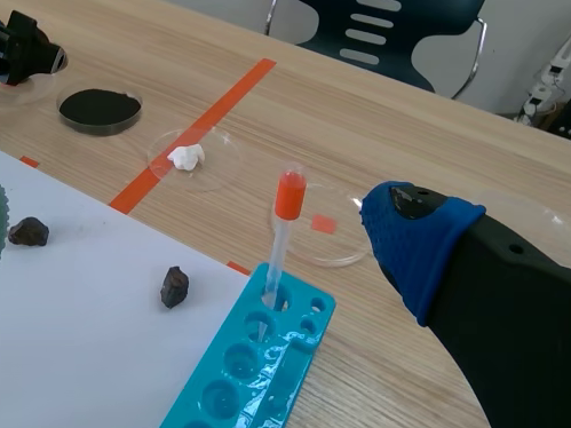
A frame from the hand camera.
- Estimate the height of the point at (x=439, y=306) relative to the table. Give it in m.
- 0.215m
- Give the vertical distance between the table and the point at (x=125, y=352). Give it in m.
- 0.000m
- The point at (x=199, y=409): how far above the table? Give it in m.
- 0.072m
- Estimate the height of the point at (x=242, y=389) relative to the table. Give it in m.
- 0.072m
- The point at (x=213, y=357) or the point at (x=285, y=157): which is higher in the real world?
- the point at (x=213, y=357)
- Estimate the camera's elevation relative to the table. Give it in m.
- 0.292m
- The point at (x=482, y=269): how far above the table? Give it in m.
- 0.232m
